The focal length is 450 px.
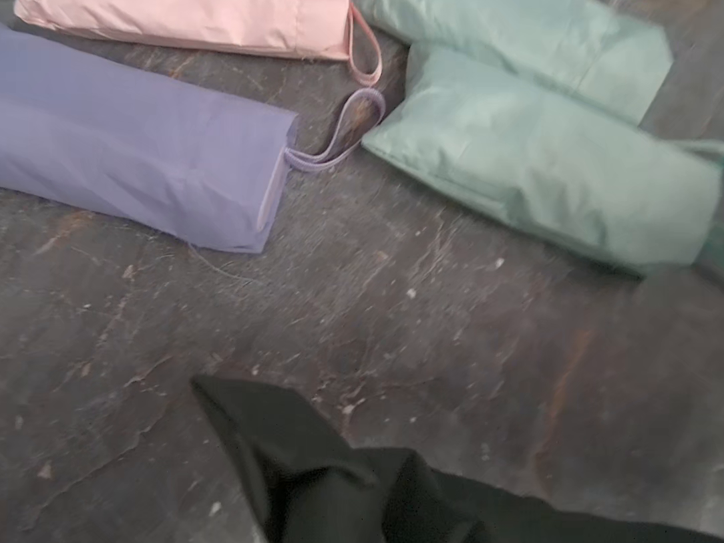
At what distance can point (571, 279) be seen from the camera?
0.254 meters

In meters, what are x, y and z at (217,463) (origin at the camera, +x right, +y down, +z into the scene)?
(-0.066, 0.082, 0.200)

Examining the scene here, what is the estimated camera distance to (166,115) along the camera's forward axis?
204 millimetres

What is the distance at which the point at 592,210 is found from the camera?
0.753 ft

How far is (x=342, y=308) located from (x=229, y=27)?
151mm

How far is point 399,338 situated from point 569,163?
0.117 meters

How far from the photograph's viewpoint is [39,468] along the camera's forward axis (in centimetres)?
18.8

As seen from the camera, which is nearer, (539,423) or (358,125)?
(539,423)

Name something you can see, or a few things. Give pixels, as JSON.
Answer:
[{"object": "black fabric", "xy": [448, 539]}]

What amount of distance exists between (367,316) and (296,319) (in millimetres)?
36

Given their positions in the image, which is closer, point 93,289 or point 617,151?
point 93,289

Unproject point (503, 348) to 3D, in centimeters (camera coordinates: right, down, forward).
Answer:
(7.2, 3.7, 23.7)

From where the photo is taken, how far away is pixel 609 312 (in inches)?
9.91

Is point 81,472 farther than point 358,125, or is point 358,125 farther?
point 358,125

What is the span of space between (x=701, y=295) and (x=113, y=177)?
31.4cm

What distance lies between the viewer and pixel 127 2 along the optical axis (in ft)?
0.726

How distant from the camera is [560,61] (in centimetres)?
25.2

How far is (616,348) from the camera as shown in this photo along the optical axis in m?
0.247
